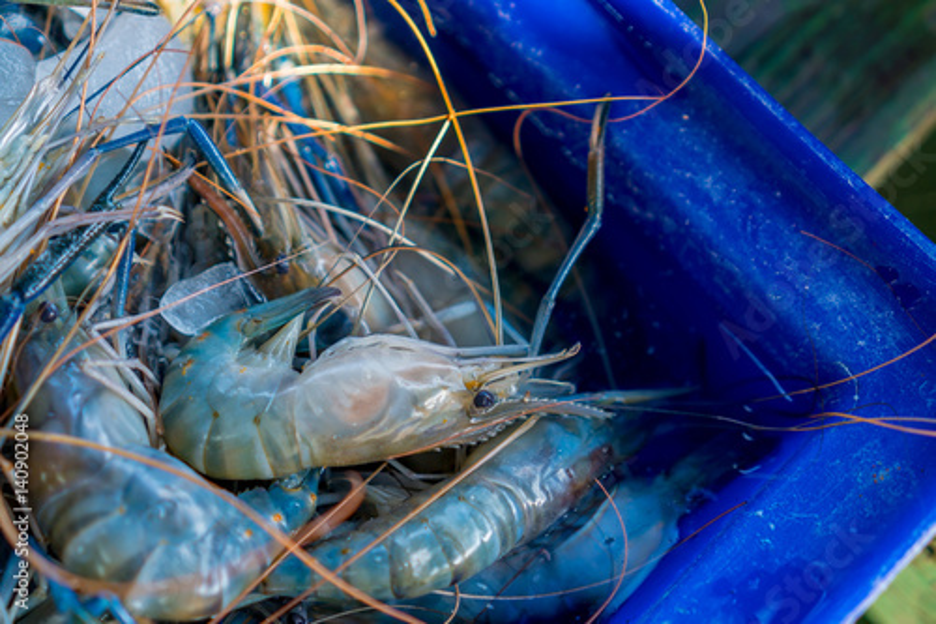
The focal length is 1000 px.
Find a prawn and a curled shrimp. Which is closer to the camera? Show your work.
Prawn: at (351, 385), depth: about 29.4 cm
Curled shrimp: at (131, 493), depth: about 26.1 cm
Compare the depths: 26.1 < 29.4
Closer to the camera: curled shrimp
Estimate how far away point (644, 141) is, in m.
0.311
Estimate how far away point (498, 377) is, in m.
0.312
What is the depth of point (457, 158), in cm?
35.6
